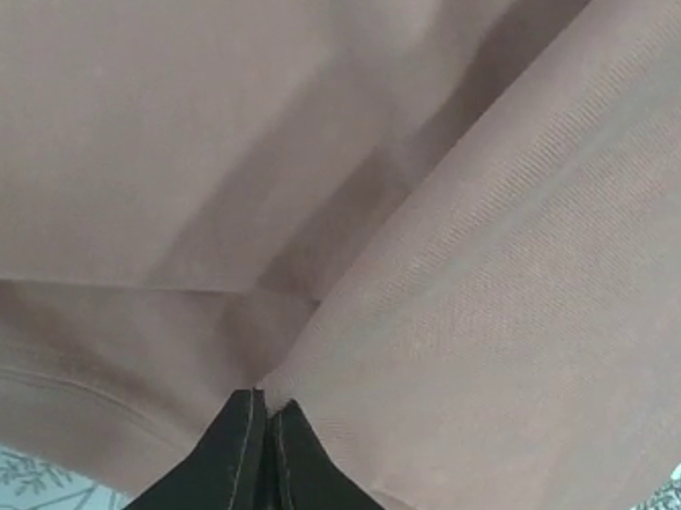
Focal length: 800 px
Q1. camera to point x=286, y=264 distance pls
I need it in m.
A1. 0.186 metres

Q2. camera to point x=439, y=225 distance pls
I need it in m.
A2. 0.154 metres

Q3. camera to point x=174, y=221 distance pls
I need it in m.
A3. 0.178 metres

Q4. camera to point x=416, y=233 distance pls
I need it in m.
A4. 0.154 metres

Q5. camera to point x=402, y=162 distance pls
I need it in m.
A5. 0.181 metres

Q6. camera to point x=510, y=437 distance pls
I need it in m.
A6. 0.196 metres

